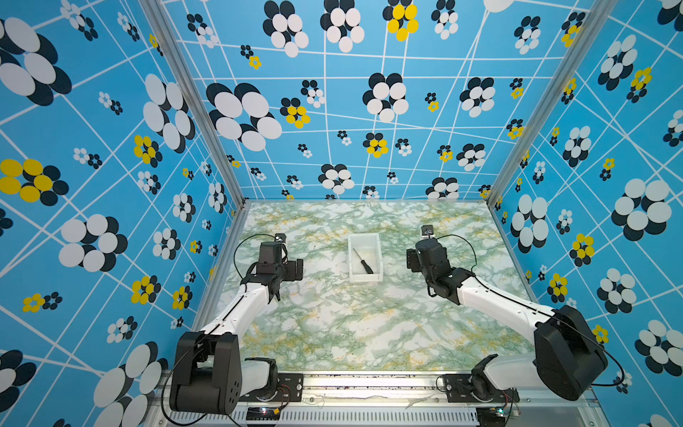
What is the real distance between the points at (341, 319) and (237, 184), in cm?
76.2
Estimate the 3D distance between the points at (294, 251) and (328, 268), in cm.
16.1
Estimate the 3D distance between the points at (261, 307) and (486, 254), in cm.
86.8
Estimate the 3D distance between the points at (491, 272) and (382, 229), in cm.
44.2
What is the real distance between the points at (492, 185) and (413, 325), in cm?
74.7
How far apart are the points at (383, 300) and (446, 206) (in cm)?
55.5
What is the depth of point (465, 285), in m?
0.594
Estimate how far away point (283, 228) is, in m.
1.122
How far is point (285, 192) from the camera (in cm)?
123.4
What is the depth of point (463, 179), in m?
1.170
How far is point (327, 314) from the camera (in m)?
0.894
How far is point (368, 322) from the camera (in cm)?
87.7
